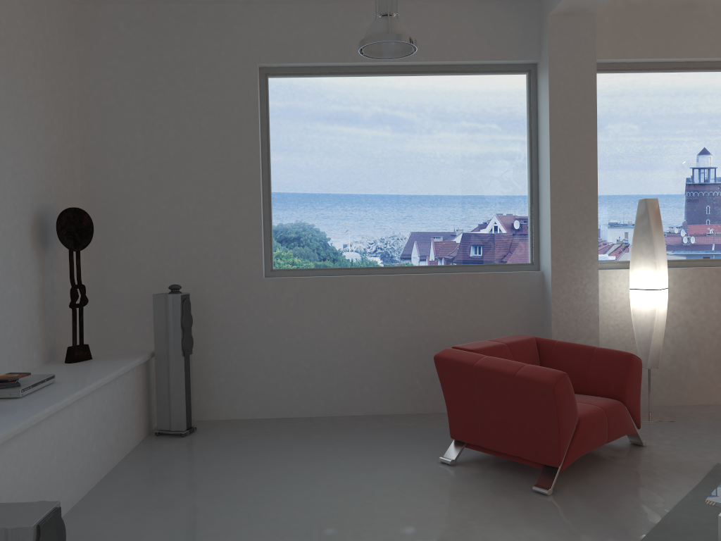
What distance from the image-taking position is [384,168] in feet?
17.8

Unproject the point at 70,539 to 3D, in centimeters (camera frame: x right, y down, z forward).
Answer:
(-146, 135, 315)

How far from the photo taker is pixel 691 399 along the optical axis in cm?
546

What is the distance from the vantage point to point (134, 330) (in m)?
5.28

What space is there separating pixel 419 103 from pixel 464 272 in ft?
4.97

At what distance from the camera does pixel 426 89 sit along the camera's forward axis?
5.42 m

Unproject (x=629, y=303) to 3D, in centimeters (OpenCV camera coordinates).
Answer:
(233, 29, 542)

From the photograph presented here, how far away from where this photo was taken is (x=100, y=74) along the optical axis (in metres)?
5.20

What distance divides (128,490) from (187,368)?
4.19 feet

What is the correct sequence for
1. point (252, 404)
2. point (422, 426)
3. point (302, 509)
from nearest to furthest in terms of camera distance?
1. point (302, 509)
2. point (422, 426)
3. point (252, 404)

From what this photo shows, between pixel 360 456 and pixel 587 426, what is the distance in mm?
1514

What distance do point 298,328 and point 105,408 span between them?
174 centimetres

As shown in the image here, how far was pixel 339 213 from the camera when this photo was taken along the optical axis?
214 inches

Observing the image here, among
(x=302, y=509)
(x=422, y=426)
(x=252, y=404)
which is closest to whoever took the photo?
(x=302, y=509)

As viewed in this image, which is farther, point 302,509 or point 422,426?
point 422,426

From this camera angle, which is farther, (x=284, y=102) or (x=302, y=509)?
(x=284, y=102)

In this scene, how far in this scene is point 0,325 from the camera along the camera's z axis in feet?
12.9

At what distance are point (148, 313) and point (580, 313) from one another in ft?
11.9

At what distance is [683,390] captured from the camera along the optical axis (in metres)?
5.46

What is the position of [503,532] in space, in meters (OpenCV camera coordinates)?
(0.71, 1.30, 3.11)

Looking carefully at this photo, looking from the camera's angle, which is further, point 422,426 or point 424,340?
point 424,340

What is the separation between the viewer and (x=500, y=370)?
12.6 feet

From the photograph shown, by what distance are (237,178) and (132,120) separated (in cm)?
100
